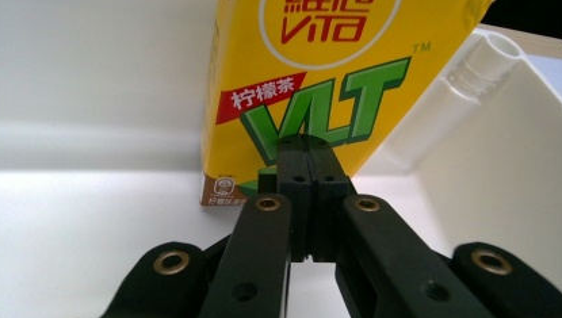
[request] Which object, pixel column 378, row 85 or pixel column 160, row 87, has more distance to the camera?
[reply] Pixel column 160, row 87.
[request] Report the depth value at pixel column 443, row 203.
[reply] 6.3 inches.
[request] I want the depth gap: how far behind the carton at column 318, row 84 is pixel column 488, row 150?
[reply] 1.7 inches.
